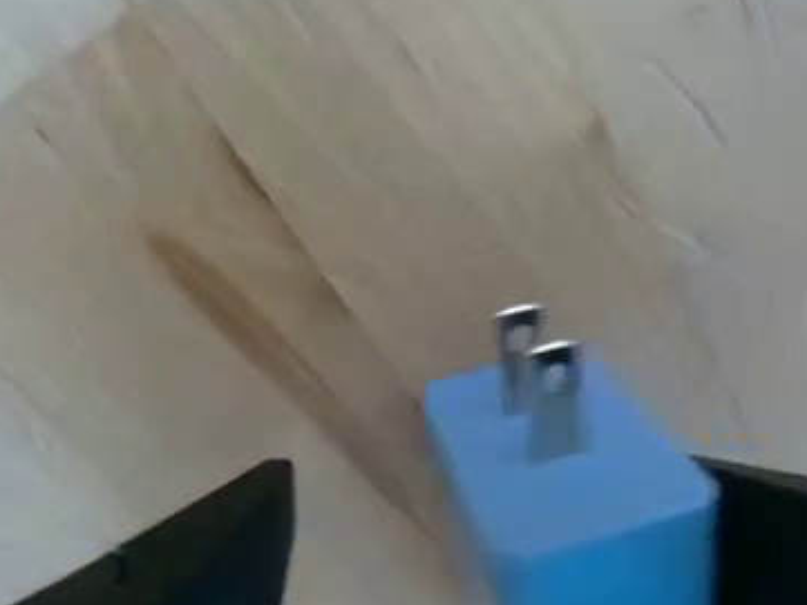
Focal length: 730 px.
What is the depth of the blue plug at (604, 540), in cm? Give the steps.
Actual span ≈ 2.6 cm
Edges: (491, 575), (716, 507)
Apparent span = √((716 − 491)² + (575 − 507)²) = 235 px
Distance from the camera = focal length × actual span / apparent span = 730 × 2.6 / 235 = 8.1 cm
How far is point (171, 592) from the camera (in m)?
0.067
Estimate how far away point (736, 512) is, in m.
0.087
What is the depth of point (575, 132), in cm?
10.7
